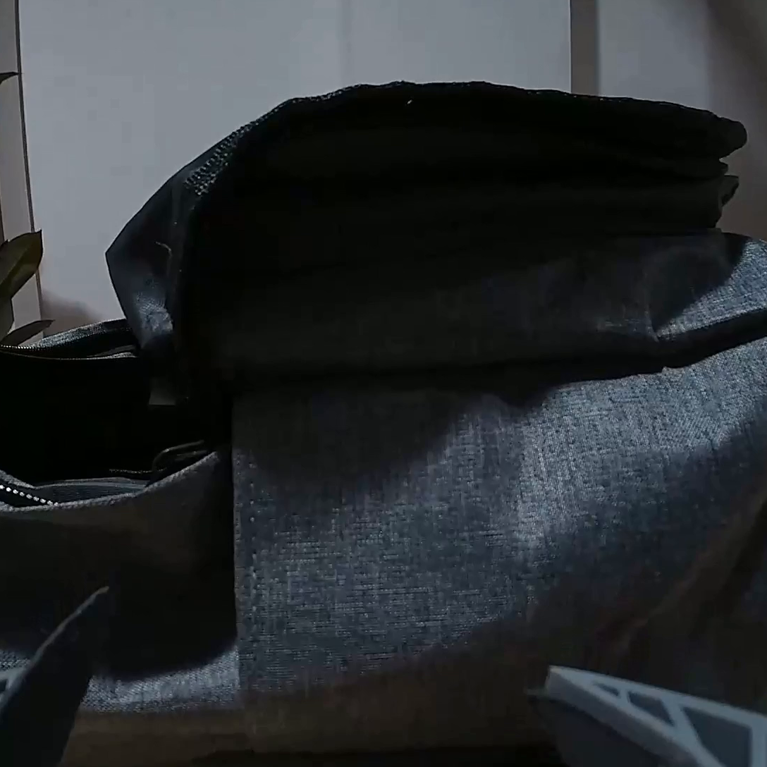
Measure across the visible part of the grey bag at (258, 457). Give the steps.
True span ≈ 13.9 cm
Endpoints: (237, 132), (279, 753)
Span in pixels = √((279 - 237)² + (753 - 132)²) = 622 px
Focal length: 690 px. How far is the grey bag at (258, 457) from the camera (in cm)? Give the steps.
Depth = focal length × true span / span in pixels = 690 × 13.9 / 622 = 15.4 cm
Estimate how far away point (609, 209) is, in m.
0.166
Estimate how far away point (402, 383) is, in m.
0.164
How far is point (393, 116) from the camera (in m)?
0.138
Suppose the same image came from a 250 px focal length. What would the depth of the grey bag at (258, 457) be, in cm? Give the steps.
Depth = focal length × true span / span in pixels = 250 × 13.9 / 622 = 5.6 cm
